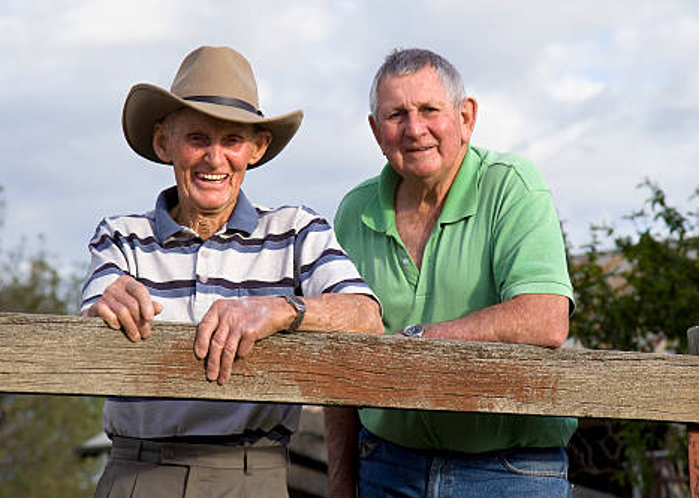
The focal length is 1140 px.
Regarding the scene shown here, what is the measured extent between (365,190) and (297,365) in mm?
1627

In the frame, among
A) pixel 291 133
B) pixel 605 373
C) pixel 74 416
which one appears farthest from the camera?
pixel 74 416

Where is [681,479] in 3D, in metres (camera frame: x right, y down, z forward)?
(2.77, 1.92, 9.61)

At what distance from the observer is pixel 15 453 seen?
940 inches

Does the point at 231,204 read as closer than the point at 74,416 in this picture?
Yes

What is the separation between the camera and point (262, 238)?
3.25m

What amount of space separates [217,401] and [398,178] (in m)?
1.57

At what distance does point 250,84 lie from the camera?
11.4 ft

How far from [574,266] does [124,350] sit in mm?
7755

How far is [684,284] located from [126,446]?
698 centimetres

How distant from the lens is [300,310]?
8.89 ft

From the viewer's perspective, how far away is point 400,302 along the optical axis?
3.76m

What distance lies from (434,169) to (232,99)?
2.59 feet

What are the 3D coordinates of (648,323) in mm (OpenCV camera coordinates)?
(2446, 611, 9387)

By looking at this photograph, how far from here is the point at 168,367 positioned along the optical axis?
8.30 ft

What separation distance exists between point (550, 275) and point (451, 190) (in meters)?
0.54

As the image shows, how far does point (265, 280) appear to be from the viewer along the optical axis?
3180 mm

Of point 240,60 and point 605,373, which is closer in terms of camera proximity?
point 605,373

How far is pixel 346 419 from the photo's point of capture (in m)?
4.05

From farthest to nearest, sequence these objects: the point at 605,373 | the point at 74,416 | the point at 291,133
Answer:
the point at 74,416 > the point at 291,133 > the point at 605,373

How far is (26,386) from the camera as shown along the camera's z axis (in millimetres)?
2455

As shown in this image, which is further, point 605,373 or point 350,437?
point 350,437

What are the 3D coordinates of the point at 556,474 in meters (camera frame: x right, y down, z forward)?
(0.66, 0.72, 3.65)
